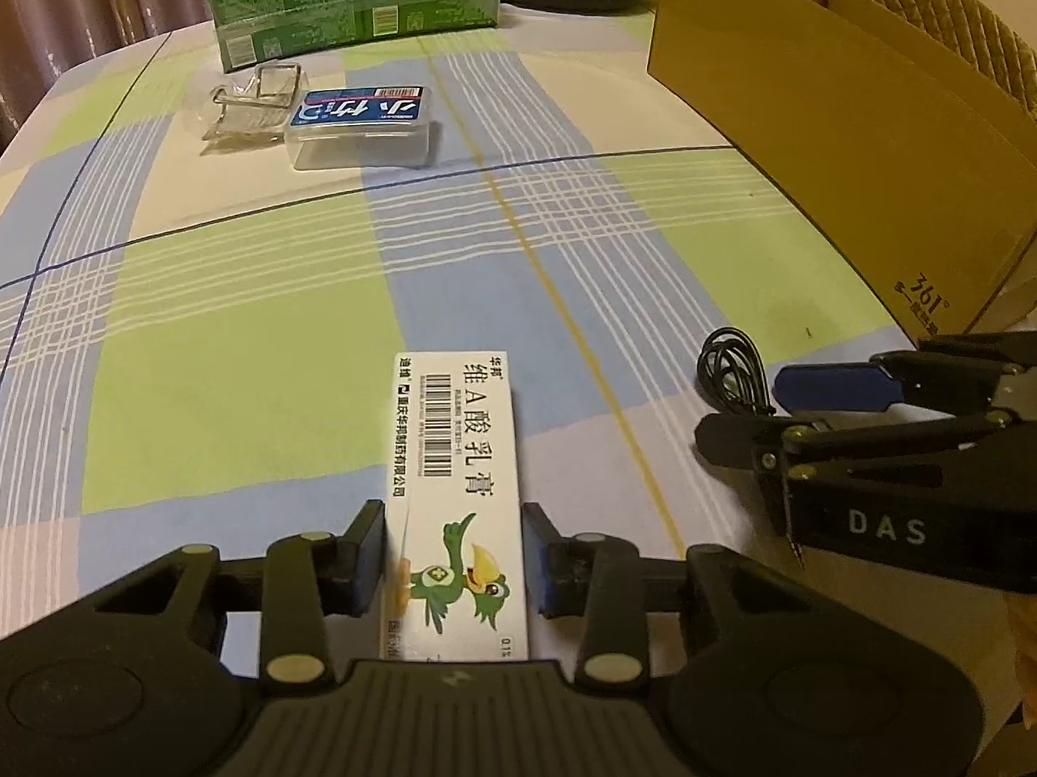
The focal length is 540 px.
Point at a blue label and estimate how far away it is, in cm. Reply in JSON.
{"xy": [361, 107], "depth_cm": 28.0}
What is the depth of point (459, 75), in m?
0.37
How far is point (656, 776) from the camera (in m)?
0.04
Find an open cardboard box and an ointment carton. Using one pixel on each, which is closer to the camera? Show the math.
Open cardboard box: at (851, 129), depth: about 21.6 cm
Ointment carton: at (458, 472), depth: about 15.3 cm
Depths: 15.3 < 21.6
Closer to the camera: ointment carton
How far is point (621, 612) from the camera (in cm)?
7.5
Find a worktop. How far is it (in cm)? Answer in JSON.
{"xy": [233, 326], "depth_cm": 22.8}
